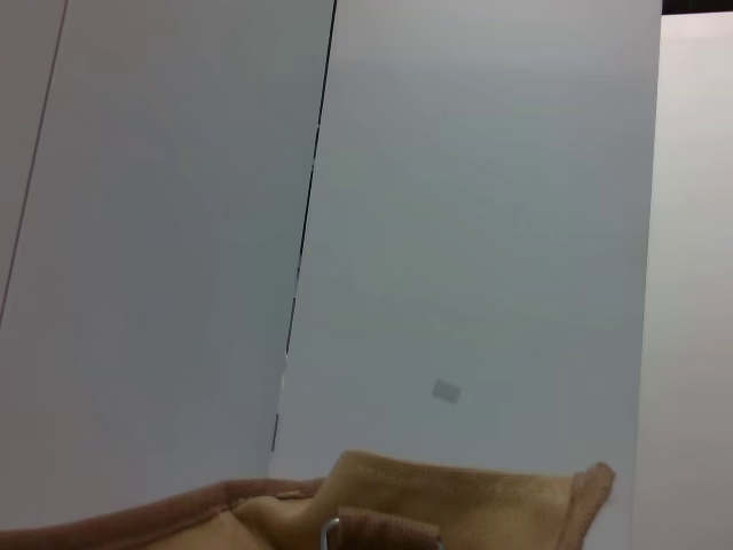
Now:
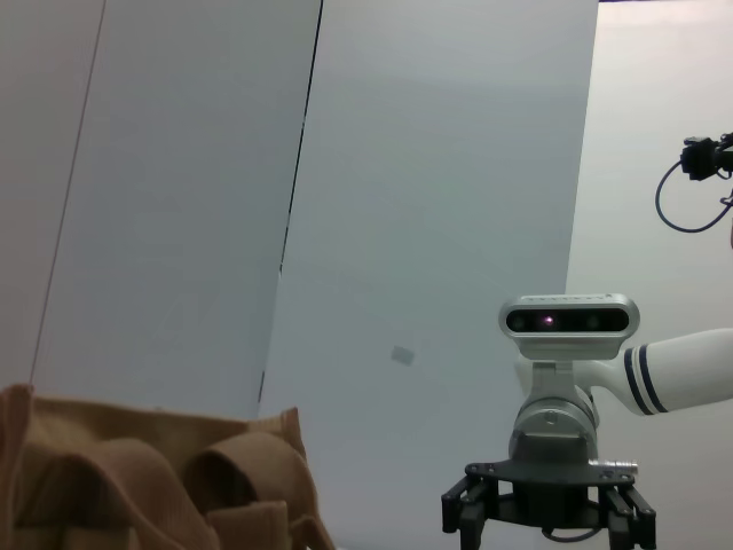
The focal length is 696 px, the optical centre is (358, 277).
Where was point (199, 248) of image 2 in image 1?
[200, 264]
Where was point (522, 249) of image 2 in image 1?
[588, 260]
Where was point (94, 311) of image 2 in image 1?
[64, 344]
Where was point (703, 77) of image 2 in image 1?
[728, 86]
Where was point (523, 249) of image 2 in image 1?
[590, 260]
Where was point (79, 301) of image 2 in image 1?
[44, 332]
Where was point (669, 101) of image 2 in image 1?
[693, 111]
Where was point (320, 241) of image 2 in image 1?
[341, 256]
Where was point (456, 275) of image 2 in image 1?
[508, 293]
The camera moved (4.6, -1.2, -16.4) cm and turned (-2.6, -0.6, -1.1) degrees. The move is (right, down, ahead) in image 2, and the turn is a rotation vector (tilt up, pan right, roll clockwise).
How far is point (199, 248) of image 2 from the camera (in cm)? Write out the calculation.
Match in image 1: (200, 264)
Lens distortion: small
Corrected for the turn = (200, 264) rotated by (2.6, 0.6, 1.1) degrees = (208, 229)
Disparity in y = 229 − 248 = -19 px
Pixels from centre = 229 − 277 = -48 px
Depth = (focal length × move down − pixels from centre × move ahead) ÷ disparity = (696 × (-1.2) − (-48) × (-16.4)) ÷ (-19) = (-835.2 − 787.2) ÷ (-19) = -1622.4 ÷ (-19) = 85.4 cm
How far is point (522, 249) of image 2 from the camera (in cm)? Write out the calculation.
Match in image 1: (588, 260)
Lens distortion: small
Corrected for the turn = (588, 260) rotated by (2.6, 0.6, 1.1) degrees = (597, 233)
Disparity in x = 597 − 522 = 75 px
Pixels from centre = 597 − 358 = 239 px
Depth = (focal length × move right − pixels from centre × move ahead) ÷ disparity = (696 × 4.6 − 239 × (-16.4)) ÷ 75 = (3201.6 − (-3919.6)) ÷ 75 = 7121.2 ÷ 75 = 94.9 cm
